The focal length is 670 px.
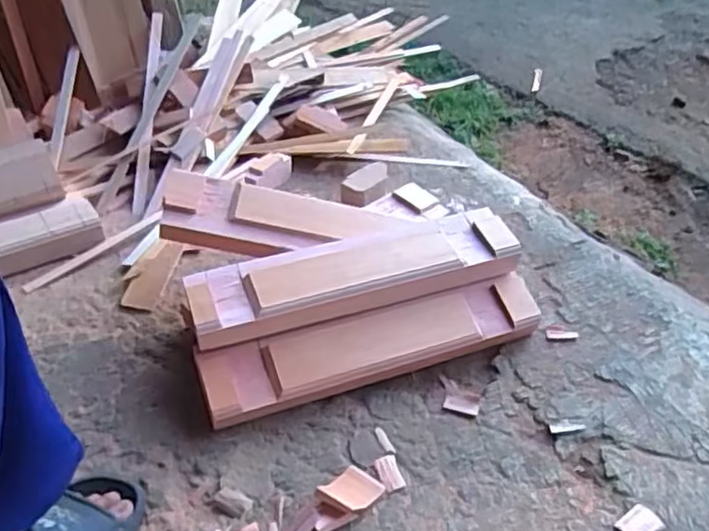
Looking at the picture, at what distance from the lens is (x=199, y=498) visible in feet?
2.69

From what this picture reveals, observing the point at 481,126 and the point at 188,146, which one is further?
the point at 481,126

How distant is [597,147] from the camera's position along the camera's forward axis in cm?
173.2

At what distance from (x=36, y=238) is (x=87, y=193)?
182 mm

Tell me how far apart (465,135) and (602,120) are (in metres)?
0.39

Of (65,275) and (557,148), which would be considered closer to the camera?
(65,275)

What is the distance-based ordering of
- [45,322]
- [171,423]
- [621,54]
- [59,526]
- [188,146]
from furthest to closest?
[621,54], [188,146], [45,322], [171,423], [59,526]

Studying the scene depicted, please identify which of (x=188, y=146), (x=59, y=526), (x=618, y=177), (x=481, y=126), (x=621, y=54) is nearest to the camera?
(x=59, y=526)

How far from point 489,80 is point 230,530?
156.2cm

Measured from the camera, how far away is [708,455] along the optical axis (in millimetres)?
861

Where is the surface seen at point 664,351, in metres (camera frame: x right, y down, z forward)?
(0.465, 0.128, 1.002)

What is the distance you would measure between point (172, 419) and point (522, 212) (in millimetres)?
774

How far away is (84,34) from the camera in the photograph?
143.9 centimetres

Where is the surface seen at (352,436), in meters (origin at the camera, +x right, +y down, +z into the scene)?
(-0.003, 0.229, 0.895)

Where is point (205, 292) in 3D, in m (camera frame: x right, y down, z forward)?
(-0.203, 0.036, 0.908)

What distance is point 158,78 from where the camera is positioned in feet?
4.61

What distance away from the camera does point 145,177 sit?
4.319 feet

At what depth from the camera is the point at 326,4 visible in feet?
8.34

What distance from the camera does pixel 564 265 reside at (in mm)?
1171

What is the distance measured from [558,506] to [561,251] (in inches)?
20.39

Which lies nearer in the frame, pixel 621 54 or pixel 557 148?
pixel 557 148

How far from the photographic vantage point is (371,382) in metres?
0.94

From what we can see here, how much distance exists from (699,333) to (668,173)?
27.44 inches
